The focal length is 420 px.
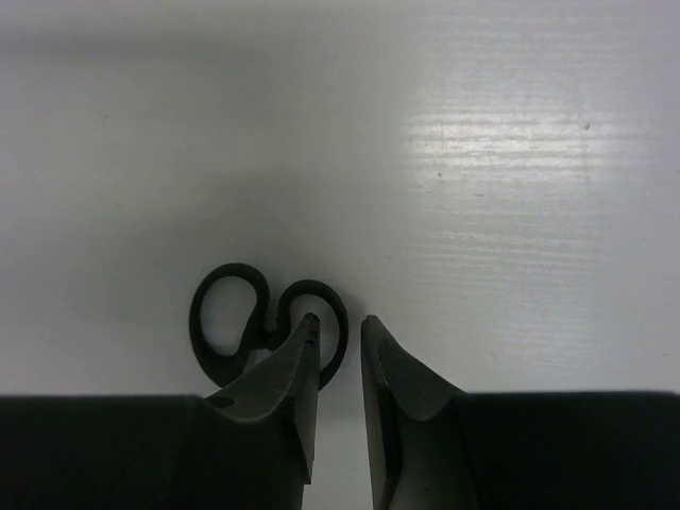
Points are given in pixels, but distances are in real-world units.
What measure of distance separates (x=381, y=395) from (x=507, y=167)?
0.305 feet

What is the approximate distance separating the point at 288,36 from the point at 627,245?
5.23 inches

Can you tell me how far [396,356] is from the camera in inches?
3.97

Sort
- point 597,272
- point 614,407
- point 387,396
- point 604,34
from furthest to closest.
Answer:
1. point 597,272
2. point 604,34
3. point 387,396
4. point 614,407

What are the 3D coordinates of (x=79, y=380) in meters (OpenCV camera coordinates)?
(-0.109, 0.050, 0.169)

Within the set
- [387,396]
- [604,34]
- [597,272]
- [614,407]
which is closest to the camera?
[614,407]

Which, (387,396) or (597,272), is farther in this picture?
(597,272)

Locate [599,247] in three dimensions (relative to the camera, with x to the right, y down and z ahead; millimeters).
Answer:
(88, -4, 144)

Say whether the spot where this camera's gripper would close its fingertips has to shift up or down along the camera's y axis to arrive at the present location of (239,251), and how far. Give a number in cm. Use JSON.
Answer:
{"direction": "up", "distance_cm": 2.6}

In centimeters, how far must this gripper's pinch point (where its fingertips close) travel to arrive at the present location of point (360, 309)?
1.1

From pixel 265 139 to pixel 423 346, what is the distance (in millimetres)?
94

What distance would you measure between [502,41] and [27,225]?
0.570 feet

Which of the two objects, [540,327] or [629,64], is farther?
[540,327]

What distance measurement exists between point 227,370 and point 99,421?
13.6cm

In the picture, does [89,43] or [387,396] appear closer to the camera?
[387,396]

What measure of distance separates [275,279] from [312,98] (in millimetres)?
64

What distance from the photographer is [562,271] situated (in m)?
0.147

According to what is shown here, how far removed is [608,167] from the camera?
0.136 metres

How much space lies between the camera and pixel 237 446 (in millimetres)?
43

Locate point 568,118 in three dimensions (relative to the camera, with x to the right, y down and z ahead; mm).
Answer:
(71, -44, 132)

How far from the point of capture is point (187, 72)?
0.132 m

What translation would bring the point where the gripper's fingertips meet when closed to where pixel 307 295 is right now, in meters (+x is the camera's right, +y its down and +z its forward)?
(-0.012, -0.009, 0.005)

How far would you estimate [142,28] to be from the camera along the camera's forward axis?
0.422ft

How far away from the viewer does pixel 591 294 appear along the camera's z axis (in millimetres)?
149

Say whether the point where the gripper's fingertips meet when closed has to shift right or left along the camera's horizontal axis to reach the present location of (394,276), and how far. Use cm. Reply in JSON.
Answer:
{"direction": "right", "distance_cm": 2.0}

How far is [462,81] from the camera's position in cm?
13.0

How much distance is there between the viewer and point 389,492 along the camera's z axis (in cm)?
6.3
